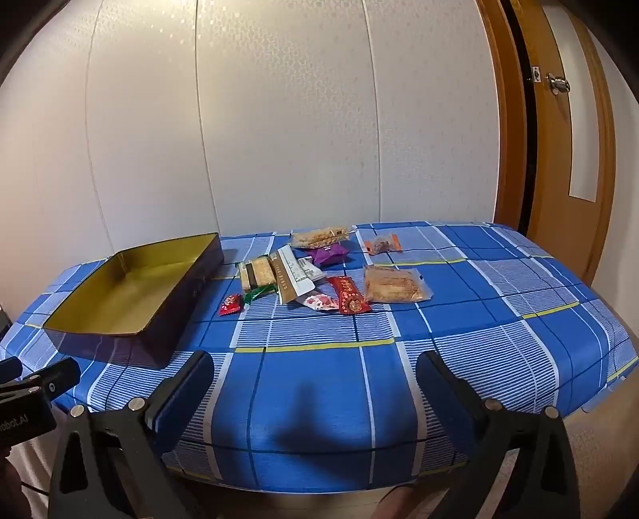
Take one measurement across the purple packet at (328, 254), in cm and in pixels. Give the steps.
Real size ≈ 5.5 cm
Edges: (312, 259), (348, 250)
Size in pixels = √((348 - 312)² + (259 - 250)²) = 37 px
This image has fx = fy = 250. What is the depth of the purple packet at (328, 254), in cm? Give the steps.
Distance = focal length · real size / size in pixels = 250 · 5.5 / 37 = 37.2 cm
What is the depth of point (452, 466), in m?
0.127
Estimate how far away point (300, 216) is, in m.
0.553
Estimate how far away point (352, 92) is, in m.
0.410
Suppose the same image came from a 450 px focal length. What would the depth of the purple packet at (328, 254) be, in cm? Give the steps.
Distance = focal length · real size / size in pixels = 450 · 5.5 / 37 = 66.9 cm
